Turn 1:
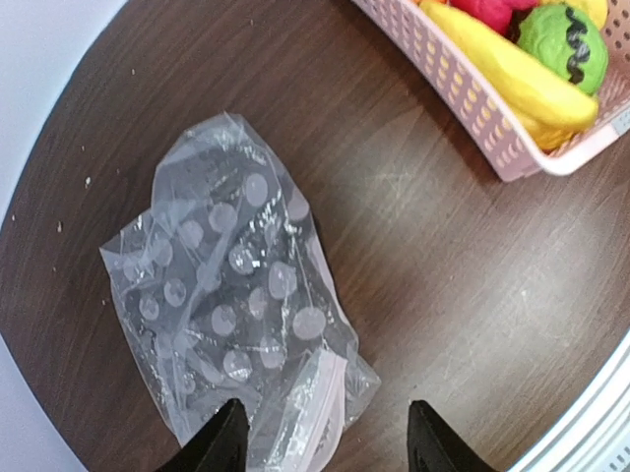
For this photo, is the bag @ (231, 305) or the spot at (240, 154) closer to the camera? spot at (240, 154)
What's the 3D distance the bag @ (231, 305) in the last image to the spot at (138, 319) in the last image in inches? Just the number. 4.6
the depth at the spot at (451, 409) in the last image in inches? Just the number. 9.2
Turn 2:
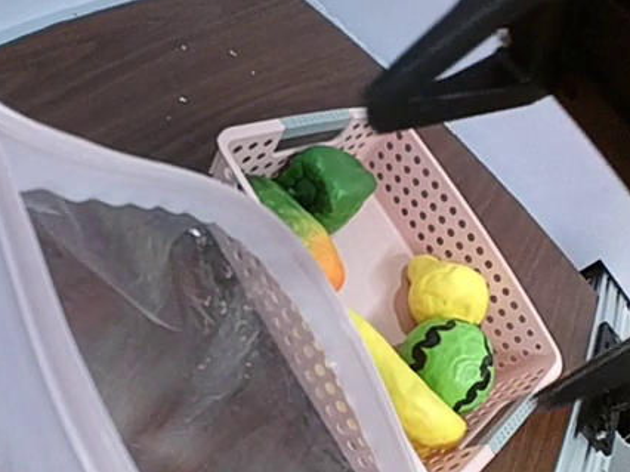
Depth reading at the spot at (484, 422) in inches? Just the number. 14.4
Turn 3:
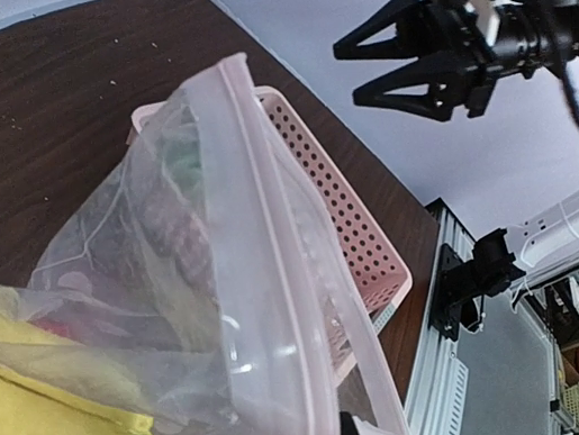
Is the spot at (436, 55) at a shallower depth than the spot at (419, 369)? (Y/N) Y
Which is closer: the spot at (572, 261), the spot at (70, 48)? spot at (70, 48)
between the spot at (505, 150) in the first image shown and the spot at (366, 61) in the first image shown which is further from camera spot at (366, 61) in the first image shown
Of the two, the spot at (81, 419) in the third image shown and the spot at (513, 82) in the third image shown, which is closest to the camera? spot at (81, 419) in the third image shown
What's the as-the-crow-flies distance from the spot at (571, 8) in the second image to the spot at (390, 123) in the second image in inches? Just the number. 2.6
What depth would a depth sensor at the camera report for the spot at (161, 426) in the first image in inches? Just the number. 11.4
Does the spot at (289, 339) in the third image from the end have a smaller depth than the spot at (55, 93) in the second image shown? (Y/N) Y
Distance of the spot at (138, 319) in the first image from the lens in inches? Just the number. 11.5
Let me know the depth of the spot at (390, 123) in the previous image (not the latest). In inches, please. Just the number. 4.9
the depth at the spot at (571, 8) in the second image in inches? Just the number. 4.7
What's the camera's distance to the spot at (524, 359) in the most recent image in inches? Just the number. 27.0
